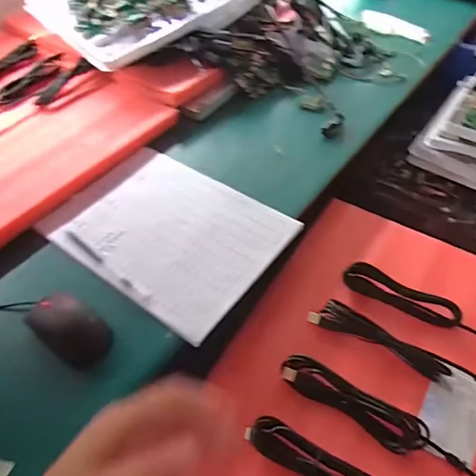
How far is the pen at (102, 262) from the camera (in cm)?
52.9
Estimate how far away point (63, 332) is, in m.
0.439
